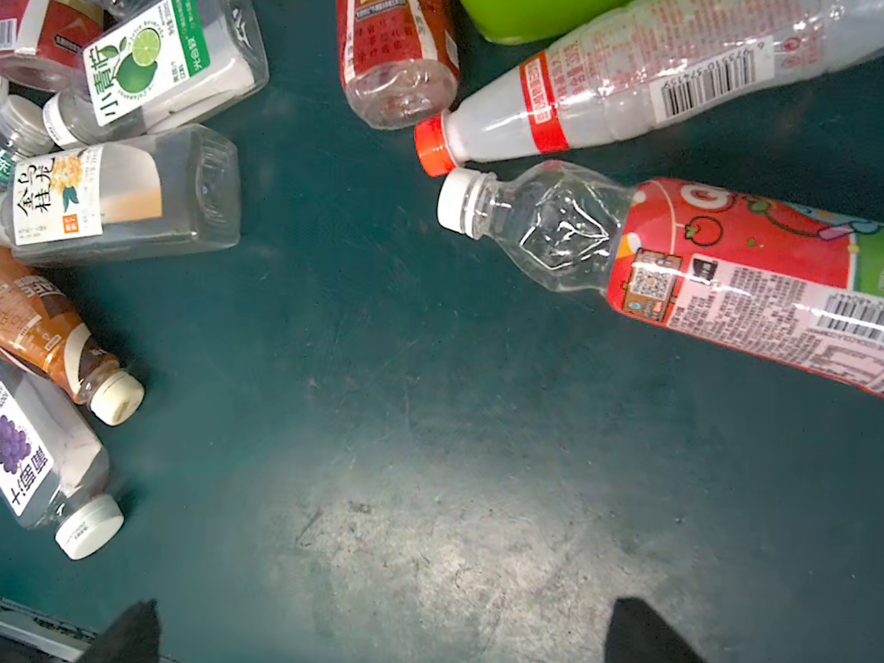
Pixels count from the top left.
Suppose the plastic bottle located at (805, 10) gets towed away from the red cap located at (428, 133). Which side of the plastic bottle located at (805, 10) is at the front, left or right?
Right
Hauling the red cap located at (428, 133) over to the plastic bottle located at (805, 10), which side of the red cap located at (428, 133) is the leading side, left or right?
Right
